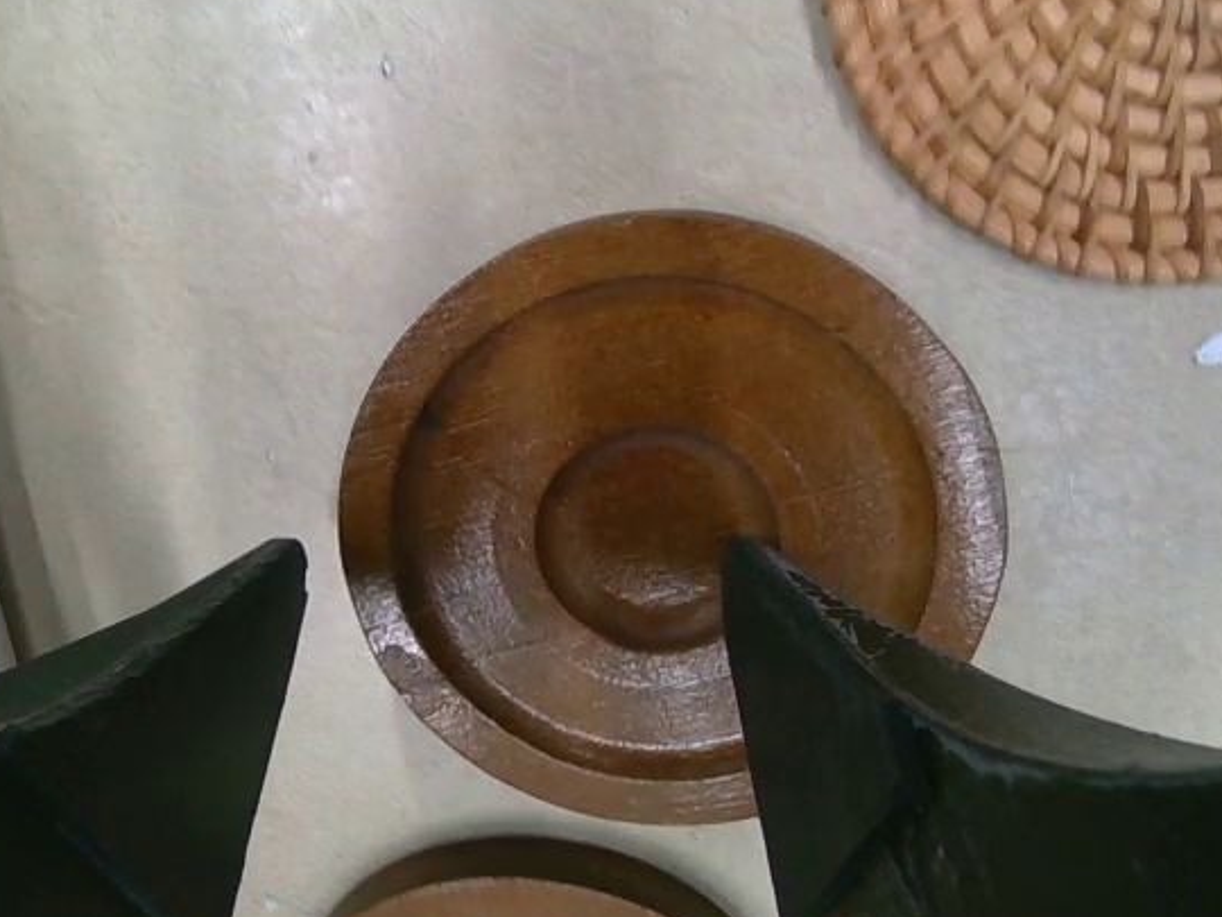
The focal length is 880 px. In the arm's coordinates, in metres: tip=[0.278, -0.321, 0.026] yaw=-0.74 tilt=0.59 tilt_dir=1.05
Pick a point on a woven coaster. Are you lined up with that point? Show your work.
Woven coaster: at (1055, 26)
Going straight down, the gripper lands at: (518, 547)
Offset right in the picture ≈ 0.079 m
Offset up in the picture ≈ 0.084 m
Picture right, in the arm's axes = (cos(yaw), sin(yaw)) = (cos(-0.74), sin(-0.74)) = (0.738, -0.674)
Picture up, in the arm's axes = (-sin(yaw), cos(yaw)) = (0.674, 0.738)
Move = offset right × picture right + offset up × picture up = 0.079 × (0.738, -0.674) + 0.084 × (0.674, 0.738) = (0.115, 0.009) m
New position = tip + move = (0.278, -0.321) + (0.115, 0.009) = (0.393, -0.312) m
Distance to move = √(0.115² + 0.009²) = 0.115 m
Lined up (within 0.02 m)? 0.115 ≥ 0.02, so no
